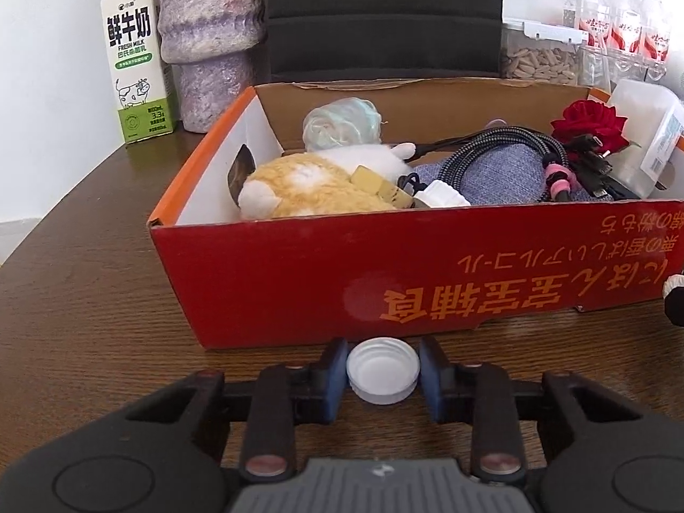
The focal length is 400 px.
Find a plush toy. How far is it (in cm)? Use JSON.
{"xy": [302, 186], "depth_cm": 18.8}
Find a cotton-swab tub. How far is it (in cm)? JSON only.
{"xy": [650, 133], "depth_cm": 22.4}
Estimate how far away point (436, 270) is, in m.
0.154
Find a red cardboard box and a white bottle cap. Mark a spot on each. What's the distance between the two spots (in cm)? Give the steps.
Red cardboard box: pixel (442, 277), depth ≈ 15.8 cm
White bottle cap: pixel (384, 371), depth ≈ 14.8 cm
Gap across the image ≈ 4.2 cm
Depth gap = 15.8 - 14.8 = 1.0 cm
Distance = √(gap across the image² + depth gap²) = √(4.2² + 1.0²) = 4.3 cm
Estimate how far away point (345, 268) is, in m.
0.149
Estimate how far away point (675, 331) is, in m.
0.175
